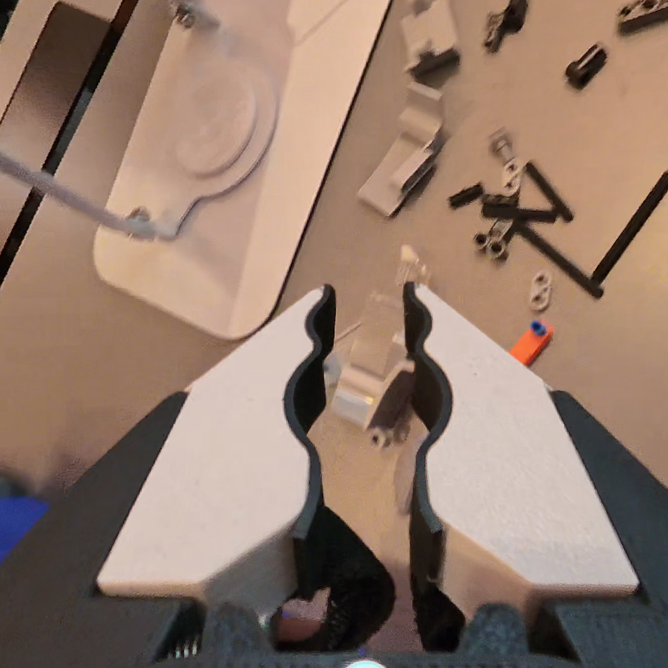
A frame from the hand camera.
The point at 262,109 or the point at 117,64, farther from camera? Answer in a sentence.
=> Given the point at 262,109 and the point at 117,64, the farther one from the lens is the point at 117,64.
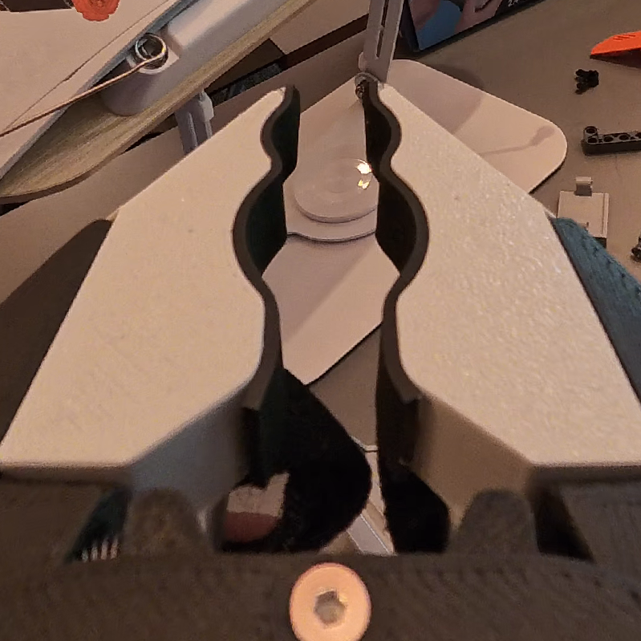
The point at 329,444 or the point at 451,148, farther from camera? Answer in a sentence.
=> Given the point at 329,444 and the point at 451,148, the farther one from the lens is the point at 329,444.
